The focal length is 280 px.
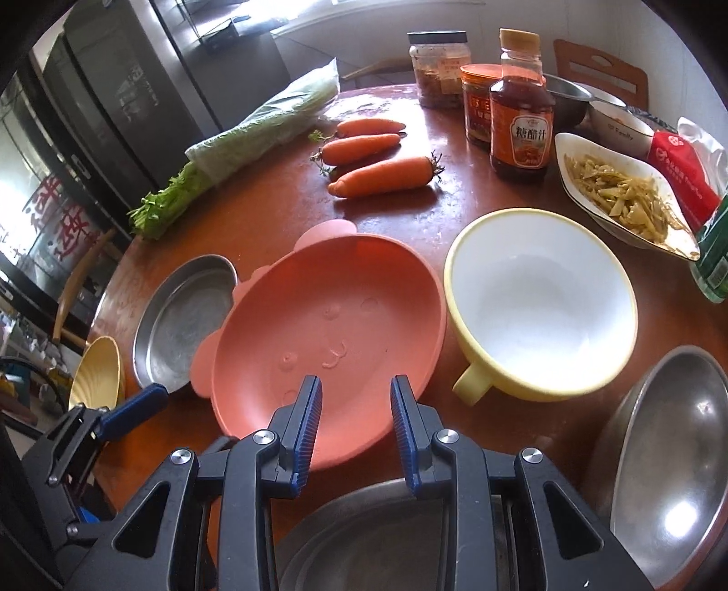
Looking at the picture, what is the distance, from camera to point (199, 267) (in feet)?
0.805

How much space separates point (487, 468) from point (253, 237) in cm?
28.0

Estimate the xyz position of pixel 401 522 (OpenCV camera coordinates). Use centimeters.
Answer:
(2.0, 9.9, 10.4)

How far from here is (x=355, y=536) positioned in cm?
10.1

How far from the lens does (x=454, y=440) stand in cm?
7.6

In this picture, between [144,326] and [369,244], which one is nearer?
[369,244]

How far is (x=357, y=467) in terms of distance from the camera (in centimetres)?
14.0

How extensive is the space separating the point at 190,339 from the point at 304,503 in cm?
17.0

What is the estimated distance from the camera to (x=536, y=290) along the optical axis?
6.07 inches

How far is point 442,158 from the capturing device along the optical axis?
0.268 metres

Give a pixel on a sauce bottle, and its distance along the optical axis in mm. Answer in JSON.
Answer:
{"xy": [521, 123], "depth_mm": 167}

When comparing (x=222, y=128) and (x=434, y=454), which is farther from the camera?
(x=222, y=128)

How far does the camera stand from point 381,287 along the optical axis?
0.601 ft

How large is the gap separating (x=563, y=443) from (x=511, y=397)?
4.4 cm

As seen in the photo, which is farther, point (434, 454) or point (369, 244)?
point (369, 244)

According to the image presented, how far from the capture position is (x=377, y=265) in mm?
184

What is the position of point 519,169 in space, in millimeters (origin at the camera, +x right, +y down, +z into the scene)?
(149, -132, 207)

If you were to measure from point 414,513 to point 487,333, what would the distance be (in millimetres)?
109
